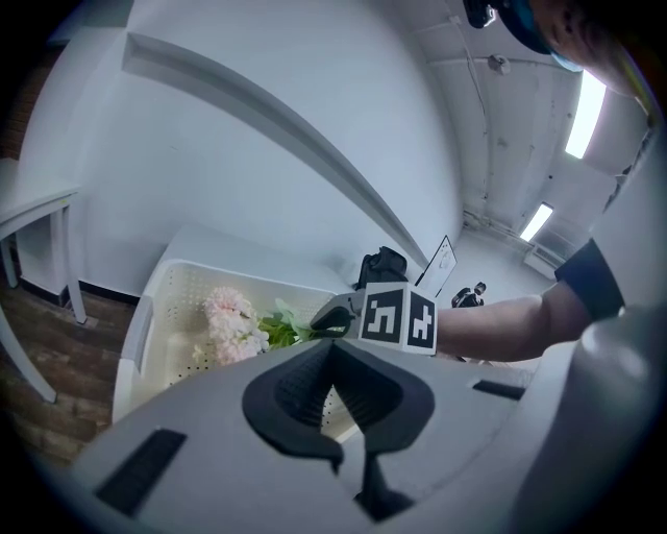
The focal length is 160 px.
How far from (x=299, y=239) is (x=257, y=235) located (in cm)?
30.8

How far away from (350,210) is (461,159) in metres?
2.270

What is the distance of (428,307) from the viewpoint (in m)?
0.154

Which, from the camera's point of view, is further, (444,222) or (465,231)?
(465,231)

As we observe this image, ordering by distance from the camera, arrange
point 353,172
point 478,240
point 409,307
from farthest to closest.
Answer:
1. point 478,240
2. point 353,172
3. point 409,307

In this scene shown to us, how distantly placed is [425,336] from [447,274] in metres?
2.917

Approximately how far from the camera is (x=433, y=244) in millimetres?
2503

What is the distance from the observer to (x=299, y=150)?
32.73 inches

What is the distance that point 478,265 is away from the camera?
10.298 feet

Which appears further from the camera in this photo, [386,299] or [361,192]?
[361,192]

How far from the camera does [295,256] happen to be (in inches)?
46.72

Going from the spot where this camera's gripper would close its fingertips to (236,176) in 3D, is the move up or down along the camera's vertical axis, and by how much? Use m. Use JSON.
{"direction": "up", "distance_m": 0.537}

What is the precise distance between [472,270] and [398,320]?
4.594 m

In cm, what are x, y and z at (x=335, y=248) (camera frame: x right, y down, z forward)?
(0.3, -14.8, 140.8)

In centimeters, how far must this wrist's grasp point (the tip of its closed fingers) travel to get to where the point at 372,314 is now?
7.0

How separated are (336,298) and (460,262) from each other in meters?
4.577

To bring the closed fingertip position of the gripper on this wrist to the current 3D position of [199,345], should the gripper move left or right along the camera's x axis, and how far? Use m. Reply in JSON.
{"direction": "left", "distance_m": 0.240}

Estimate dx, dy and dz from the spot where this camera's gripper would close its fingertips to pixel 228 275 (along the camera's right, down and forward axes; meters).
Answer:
(-0.180, -0.036, 0.117)

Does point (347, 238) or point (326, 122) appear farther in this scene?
point (347, 238)

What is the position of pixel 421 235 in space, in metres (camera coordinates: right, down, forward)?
(1.242, -0.429, 2.067)

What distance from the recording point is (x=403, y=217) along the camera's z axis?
1592 mm

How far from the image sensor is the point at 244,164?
70.3 cm

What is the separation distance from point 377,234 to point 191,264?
1679mm

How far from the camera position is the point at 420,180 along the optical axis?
1.496 meters

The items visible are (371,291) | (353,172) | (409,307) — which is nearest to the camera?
(409,307)

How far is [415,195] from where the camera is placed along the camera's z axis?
1.556 metres

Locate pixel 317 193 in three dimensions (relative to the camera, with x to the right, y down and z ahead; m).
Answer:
(-0.123, -0.507, 1.051)
